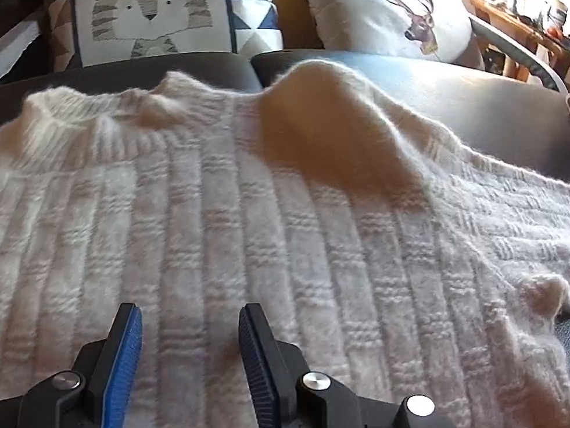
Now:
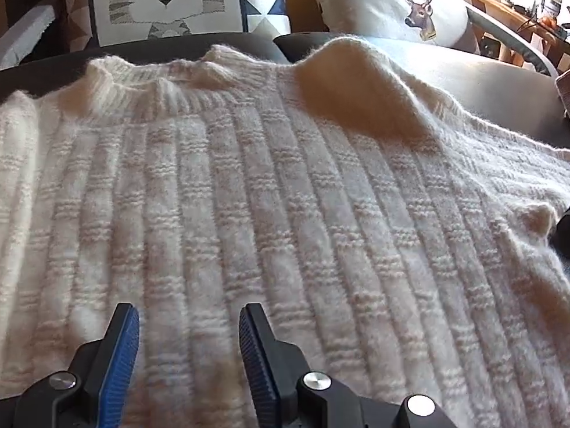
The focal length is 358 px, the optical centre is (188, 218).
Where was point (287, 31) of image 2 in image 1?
[277, 46]
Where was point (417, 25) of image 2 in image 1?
[417, 38]
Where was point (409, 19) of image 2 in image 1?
[409, 32]
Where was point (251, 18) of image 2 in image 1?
[240, 33]
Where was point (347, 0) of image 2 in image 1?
[342, 12]
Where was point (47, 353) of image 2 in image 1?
out of view
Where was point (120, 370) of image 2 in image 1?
on the gripper
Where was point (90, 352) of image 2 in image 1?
on the gripper
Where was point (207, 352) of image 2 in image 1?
out of view
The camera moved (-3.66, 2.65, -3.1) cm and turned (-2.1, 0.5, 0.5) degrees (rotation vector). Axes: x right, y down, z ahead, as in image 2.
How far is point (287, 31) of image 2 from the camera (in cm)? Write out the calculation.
Same point in image 1: (277, 46)
Lens distortion: too large to triangulate
Estimated depth ≈ 68.3 cm
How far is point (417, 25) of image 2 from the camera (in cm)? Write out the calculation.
Same point in image 1: (417, 38)
Lens distortion: too large to triangulate
Estimated depth ≈ 58.7 cm
